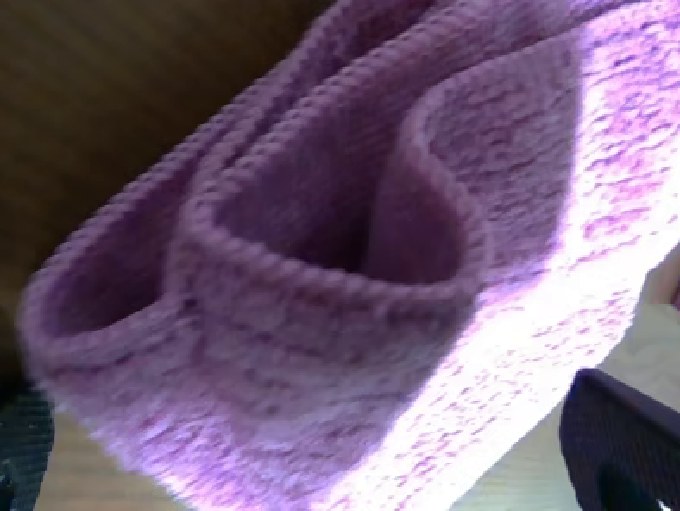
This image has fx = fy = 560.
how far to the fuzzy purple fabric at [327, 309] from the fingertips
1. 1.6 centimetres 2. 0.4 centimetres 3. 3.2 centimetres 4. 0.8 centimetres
3.
